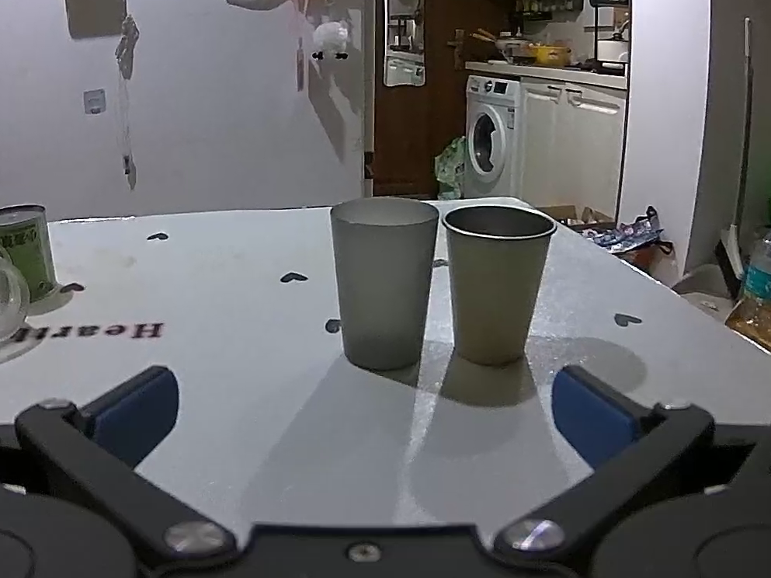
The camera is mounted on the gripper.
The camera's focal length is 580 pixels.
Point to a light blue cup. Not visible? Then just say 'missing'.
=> missing
